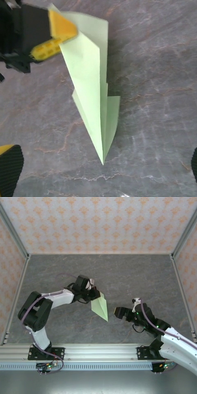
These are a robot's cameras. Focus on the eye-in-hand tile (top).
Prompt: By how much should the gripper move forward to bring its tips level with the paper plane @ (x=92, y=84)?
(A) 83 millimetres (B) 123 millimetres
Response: B

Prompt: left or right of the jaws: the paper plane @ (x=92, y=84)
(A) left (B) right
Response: A

